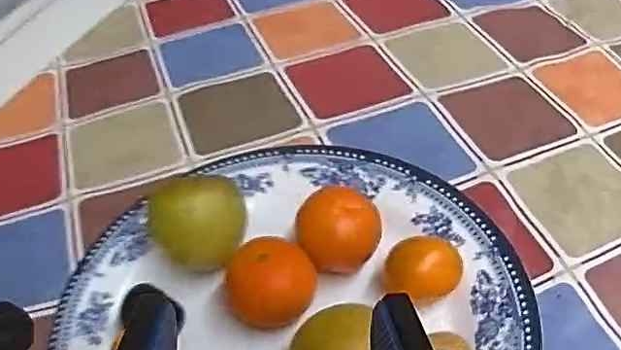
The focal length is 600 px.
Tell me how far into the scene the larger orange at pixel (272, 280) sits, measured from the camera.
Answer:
about 24.8 cm
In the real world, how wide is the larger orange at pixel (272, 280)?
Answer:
about 3.9 cm
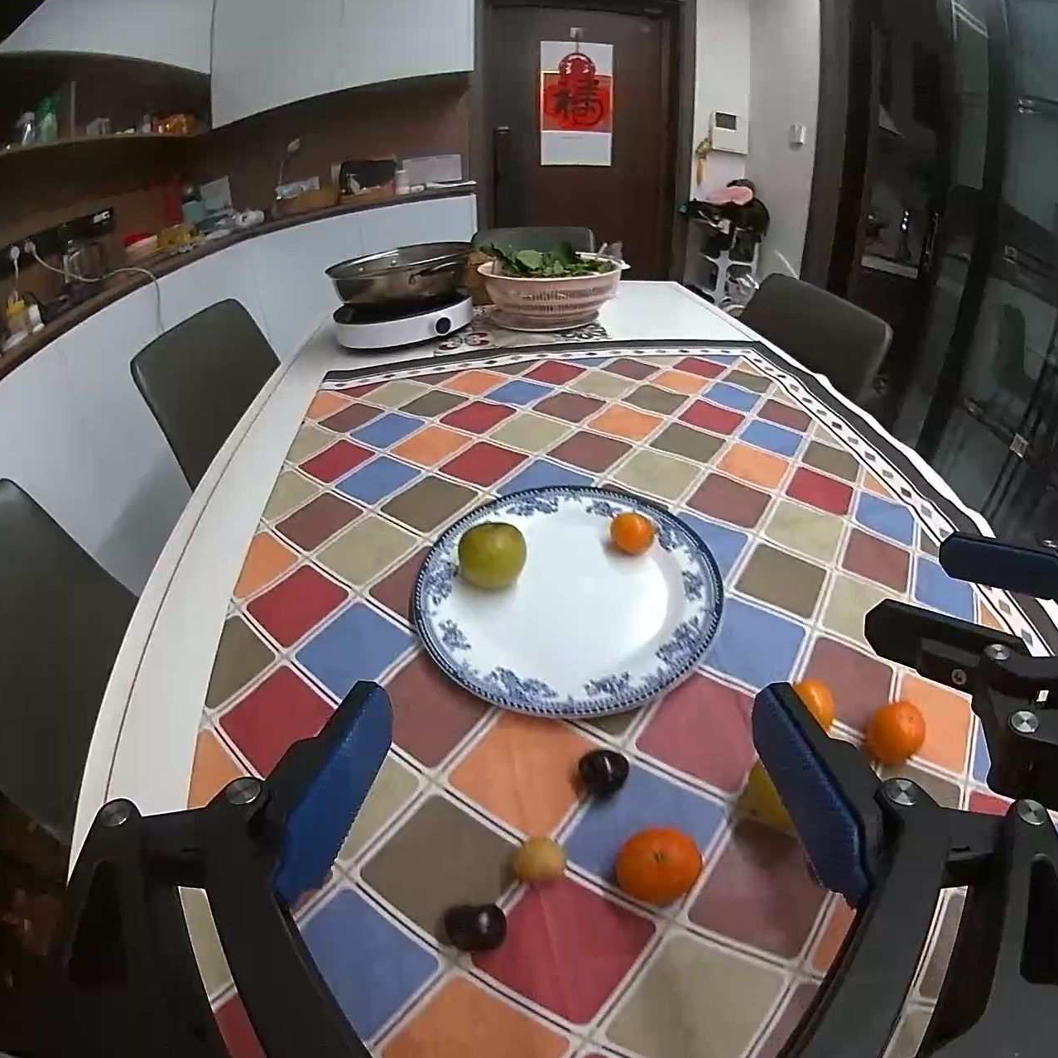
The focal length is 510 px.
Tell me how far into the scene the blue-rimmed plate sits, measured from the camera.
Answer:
about 33.9 cm
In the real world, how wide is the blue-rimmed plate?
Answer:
about 21.5 cm
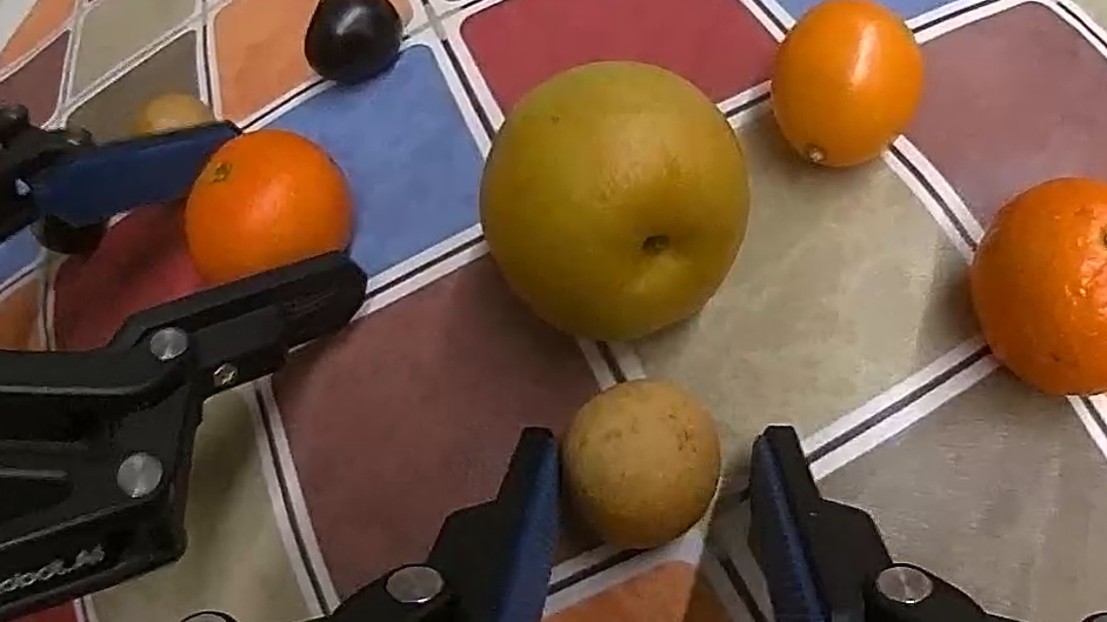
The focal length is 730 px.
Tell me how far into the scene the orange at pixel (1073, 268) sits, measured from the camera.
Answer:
about 10.6 cm
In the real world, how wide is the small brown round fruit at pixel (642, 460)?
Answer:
about 2.5 cm
